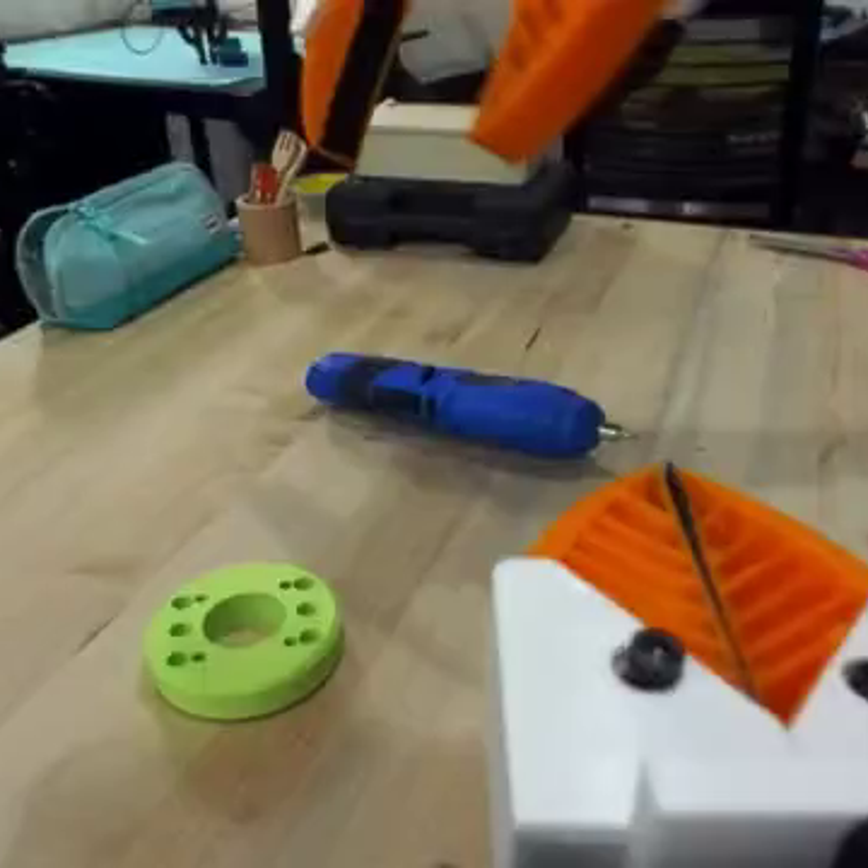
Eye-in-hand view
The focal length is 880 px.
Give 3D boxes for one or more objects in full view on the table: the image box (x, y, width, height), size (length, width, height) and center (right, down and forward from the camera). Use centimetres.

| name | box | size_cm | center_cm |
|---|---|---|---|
| green plastic ring | [145, 564, 197, 157] | [8.4, 8.0, 2.0] | [-8.6, 9.8, 40.9] |

